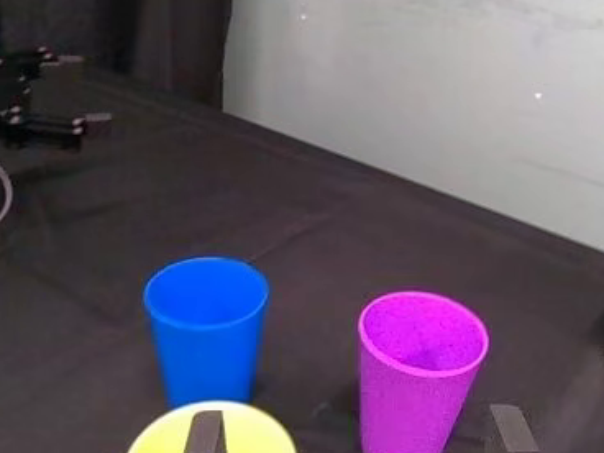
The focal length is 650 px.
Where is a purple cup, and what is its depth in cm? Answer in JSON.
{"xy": [424, 343], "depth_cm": 35.7}
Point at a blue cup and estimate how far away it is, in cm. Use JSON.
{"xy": [204, 302], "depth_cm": 37.2}
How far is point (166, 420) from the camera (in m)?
0.258
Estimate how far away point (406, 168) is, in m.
0.996
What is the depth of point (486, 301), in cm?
49.0
